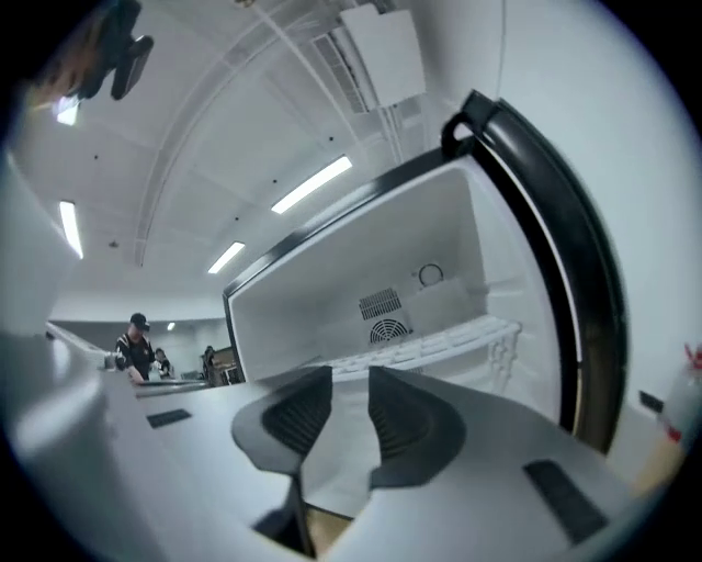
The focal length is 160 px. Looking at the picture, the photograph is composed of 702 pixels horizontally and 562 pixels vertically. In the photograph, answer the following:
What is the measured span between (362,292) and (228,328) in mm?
273

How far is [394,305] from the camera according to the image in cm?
33.4

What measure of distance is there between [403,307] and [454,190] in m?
0.239

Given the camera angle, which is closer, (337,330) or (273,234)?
(337,330)

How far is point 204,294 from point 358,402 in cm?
490.7

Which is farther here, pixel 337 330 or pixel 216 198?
pixel 216 198

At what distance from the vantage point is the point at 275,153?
5.873 feet

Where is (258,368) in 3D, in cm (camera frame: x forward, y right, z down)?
(24.0, -16.0, 14.3)

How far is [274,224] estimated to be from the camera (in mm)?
2964

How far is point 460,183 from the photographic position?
122 millimetres

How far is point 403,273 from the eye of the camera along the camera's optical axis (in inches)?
12.92

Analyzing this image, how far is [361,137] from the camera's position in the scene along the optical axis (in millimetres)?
1797

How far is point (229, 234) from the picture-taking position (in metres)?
2.770

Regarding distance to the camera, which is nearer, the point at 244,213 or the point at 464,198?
the point at 464,198

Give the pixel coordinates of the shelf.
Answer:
(439, 345)

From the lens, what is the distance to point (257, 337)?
0.858 ft

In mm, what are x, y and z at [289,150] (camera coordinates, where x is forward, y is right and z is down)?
(1832, -881, -1838)

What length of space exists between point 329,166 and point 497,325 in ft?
7.085
